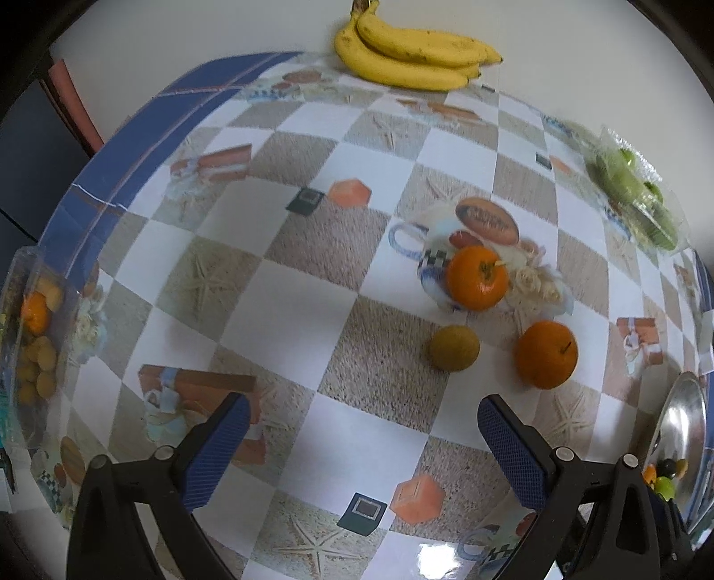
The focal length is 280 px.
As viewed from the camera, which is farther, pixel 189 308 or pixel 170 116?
pixel 170 116

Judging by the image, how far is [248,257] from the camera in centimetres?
16.7

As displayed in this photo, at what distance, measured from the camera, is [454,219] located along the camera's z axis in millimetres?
179

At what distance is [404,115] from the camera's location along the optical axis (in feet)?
0.709

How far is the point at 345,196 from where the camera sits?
0.182 metres

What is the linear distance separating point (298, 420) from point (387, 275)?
3.89 inches

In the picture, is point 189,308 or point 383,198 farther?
point 383,198

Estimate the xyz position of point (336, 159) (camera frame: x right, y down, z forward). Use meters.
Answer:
(-0.020, -0.123, 0.193)

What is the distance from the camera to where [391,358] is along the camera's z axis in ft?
0.494

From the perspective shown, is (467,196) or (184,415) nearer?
(184,415)

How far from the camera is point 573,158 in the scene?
223mm

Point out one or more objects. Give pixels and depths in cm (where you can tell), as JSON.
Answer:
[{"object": "small brown fruit", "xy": [454, 347], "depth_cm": 13.2}, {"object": "bananas", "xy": [415, 58]}, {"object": "tangerine", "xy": [478, 278], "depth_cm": 13.5}, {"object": "patterned table", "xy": [286, 312], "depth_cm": 15.6}]

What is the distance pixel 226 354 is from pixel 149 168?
0.241 metres

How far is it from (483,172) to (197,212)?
239 millimetres

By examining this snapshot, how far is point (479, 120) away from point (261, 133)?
0.227 m

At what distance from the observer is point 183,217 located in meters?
0.177

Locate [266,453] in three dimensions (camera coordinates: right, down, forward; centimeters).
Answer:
(-5.3, 7.7, 13.1)

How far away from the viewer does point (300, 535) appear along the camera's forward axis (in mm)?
116
